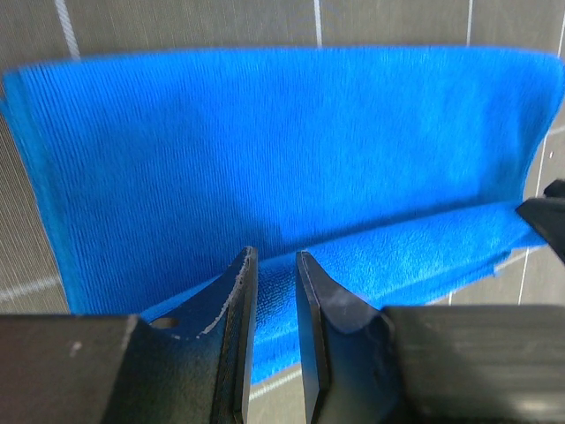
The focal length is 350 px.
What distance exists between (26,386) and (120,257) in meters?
0.117

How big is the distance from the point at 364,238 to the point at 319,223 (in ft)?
0.083

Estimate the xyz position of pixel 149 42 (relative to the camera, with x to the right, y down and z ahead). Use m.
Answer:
(-0.051, -0.066, 0.132)

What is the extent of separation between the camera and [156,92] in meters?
0.129

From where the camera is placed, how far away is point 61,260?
0.130 meters

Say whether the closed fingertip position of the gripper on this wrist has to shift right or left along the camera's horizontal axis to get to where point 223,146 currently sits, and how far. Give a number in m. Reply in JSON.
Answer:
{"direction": "left", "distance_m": 0.022}

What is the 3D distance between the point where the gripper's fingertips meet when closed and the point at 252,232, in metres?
0.020

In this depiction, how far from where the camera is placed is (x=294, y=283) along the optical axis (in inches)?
6.11

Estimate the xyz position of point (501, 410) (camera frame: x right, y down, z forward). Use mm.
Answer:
(18, 17, 29)

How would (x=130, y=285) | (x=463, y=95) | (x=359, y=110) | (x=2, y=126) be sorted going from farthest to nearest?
(x=463, y=95), (x=359, y=110), (x=130, y=285), (x=2, y=126)

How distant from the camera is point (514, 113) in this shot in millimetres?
222

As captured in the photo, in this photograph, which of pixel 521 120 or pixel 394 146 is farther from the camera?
pixel 521 120

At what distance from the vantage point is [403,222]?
19.9 centimetres

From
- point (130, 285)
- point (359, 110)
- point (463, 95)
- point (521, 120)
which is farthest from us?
point (521, 120)

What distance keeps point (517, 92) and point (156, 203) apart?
22.5cm

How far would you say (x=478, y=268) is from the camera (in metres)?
0.266

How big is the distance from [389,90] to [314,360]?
14.8 cm

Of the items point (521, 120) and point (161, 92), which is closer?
point (161, 92)

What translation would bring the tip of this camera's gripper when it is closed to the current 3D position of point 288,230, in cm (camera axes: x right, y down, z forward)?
(0.6, -1.0, 2.2)

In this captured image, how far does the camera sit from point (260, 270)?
0.508ft

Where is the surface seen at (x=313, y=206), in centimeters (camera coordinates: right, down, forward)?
(1.5, -0.4, 17.5)

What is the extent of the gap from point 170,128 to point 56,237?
0.191 feet

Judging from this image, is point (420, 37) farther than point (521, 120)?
No

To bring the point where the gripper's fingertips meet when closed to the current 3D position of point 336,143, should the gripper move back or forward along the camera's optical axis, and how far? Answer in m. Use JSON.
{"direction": "forward", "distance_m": 0.024}

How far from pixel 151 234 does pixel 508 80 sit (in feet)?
0.735

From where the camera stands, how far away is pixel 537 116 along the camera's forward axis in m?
0.228

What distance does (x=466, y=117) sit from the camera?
0.678ft
